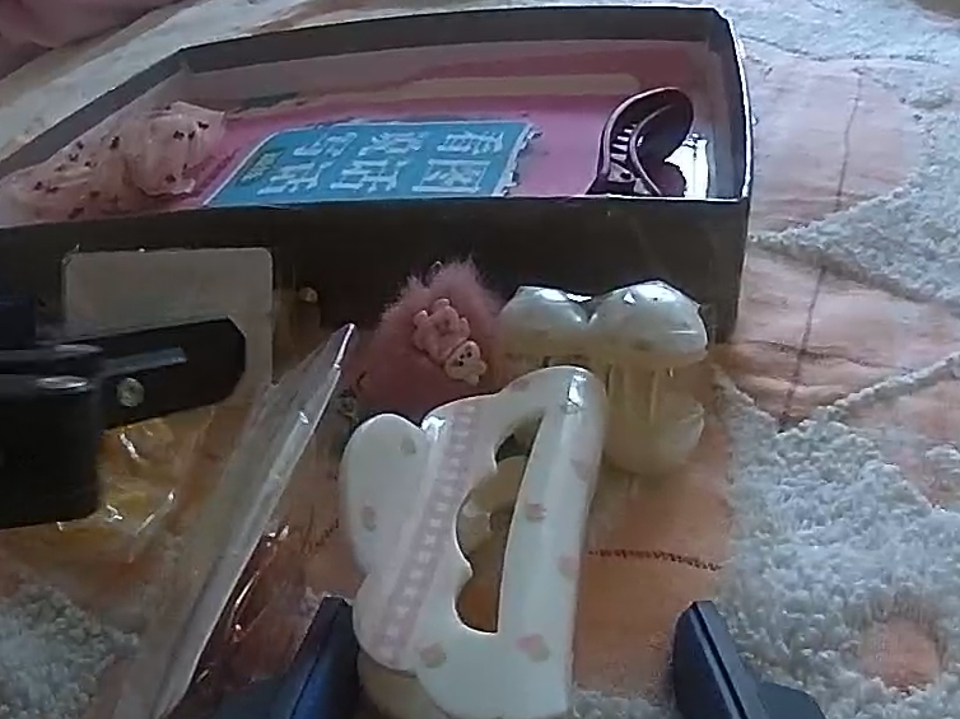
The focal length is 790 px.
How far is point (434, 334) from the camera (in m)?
0.157
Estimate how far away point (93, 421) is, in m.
0.099
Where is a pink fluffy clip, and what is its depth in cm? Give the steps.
Position in the image: (429, 353)
Edge pixels: (354, 377), (498, 312)
Size in the image = √((498 − 354)² + (377 − 312)²) = 158 px
Actual size ≈ 3.4 cm
Depth = focal length × actual size / size in the image = 790 × 3.4 / 158 = 17.0 cm
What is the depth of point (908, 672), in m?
0.116
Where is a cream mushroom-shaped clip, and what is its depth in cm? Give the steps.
Position in the image: (648, 335)
Edge pixels: (646, 281), (646, 474)
Size in the image = 474 − 281 = 193 px
Actual size ≈ 3.8 cm
Depth = focal length × actual size / size in the image = 790 × 3.8 / 193 = 15.6 cm
